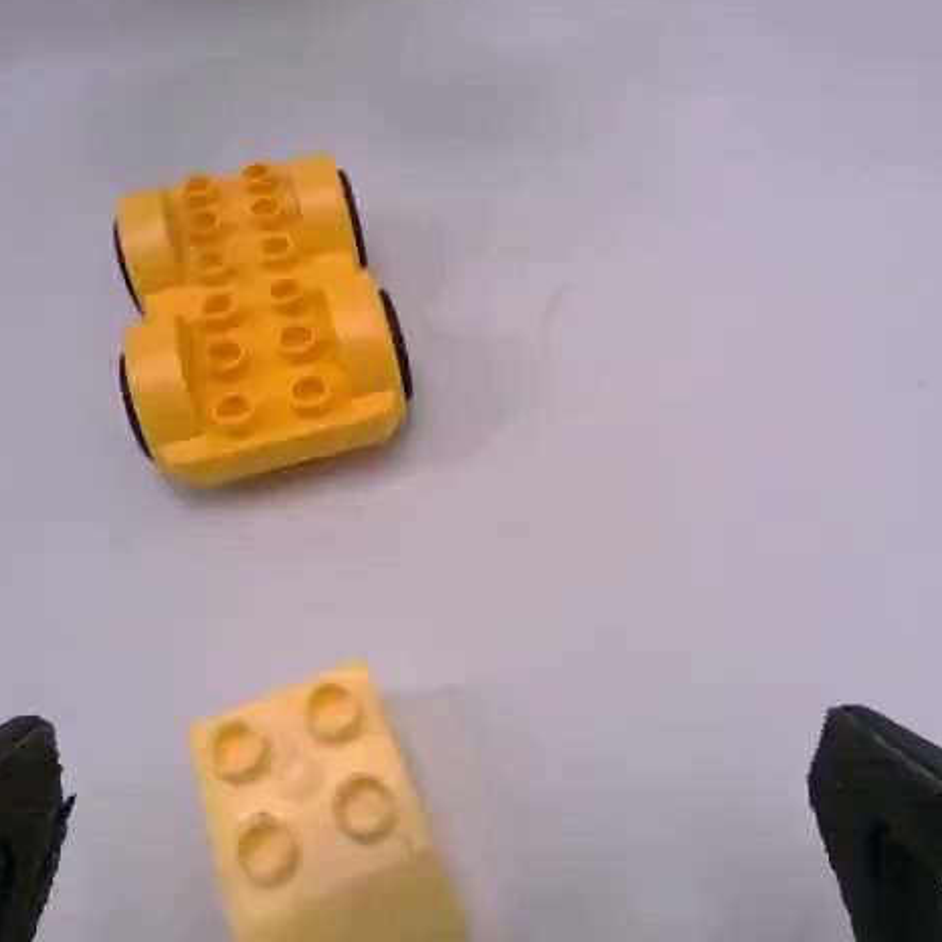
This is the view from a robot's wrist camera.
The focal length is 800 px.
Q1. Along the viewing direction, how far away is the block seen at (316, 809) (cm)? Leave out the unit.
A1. 12.1

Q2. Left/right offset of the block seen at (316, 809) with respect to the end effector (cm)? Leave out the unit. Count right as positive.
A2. -1.9

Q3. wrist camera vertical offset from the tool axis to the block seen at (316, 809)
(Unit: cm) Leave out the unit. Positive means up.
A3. -2.8

